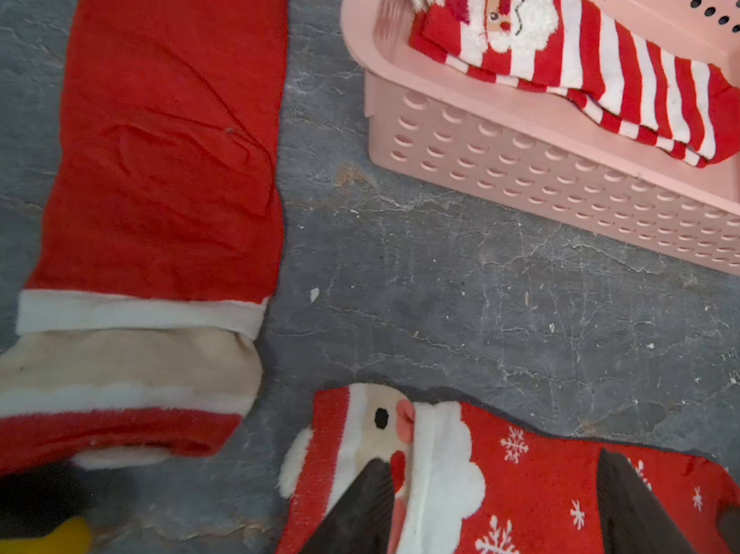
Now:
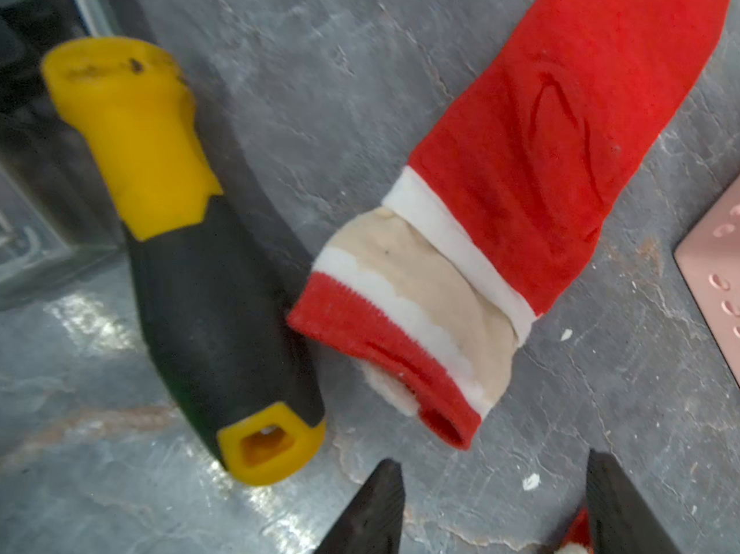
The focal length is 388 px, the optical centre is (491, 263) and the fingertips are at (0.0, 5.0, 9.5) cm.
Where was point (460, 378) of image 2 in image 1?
[183, 403]
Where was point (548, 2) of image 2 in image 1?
[76, 72]
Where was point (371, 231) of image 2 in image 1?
[2, 363]
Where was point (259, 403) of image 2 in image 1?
out of view
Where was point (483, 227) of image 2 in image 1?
[140, 280]
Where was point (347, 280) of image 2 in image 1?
out of view
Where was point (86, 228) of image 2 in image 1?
out of view
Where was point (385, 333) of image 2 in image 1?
[51, 426]
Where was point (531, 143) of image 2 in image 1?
[139, 186]
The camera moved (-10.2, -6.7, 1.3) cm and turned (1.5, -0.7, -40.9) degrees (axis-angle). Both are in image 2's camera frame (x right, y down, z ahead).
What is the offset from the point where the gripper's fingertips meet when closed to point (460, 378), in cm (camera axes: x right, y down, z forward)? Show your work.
Match in image 1: (183, 403)
Lens distortion: small
Without the rotation = (183, 403) rotated by (-1.5, 0.7, 40.9) degrees = (170, 179)
Shift in x = 170 - 460 = -290 px
Pixels from centre = 170 - 491 = -321 px
Depth = (focal length * move right - pixels from centre * move ahead) / shift = (388 * (-10.2) - (-321) * 1.3) / (-290) = (-3957.6 - (-417.3)) / (-290) = -3540.3 / (-290) = 12.2 cm
Right of the camera: about -1.0 cm
Down from the camera: about 3.4 cm
Offset = (right, down, depth) - fingertips = (-1.0, 3.4, 12.2) - (0.0, 5.0, 9.5) = (-1.0, -1.6, 2.7) cm
Is that point where the fingertips would close? no
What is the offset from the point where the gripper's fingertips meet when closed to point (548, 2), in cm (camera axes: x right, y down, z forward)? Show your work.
Match in image 1: (76, 72)
Lens distortion: small
Without the rotation = (76, 72) rotated by (-1.5, 0.7, 40.9) degrees = (309, -130)
Shift in x = 309 - 548 = -239 px
Pixels from centre = 309 - 491 = -182 px
Depth = (focal length * move right - pixels from centre * move ahead) / shift = (388 * (-10.2) - (-182) * 1.3) / (-239) = (-3957.6 - (-236.6)) / (-239) = -3721 / (-239) = 15.6 cm
Right of the camera: about 2.3 cm
Down from the camera: about -9.9 cm
Offset = (right, down, depth) - fingertips = (2.3, -9.9, 15.6) - (0.0, 5.0, 9.5) = (2.3, -14.9, 6.1) cm
Is that point where the fingertips would close? no
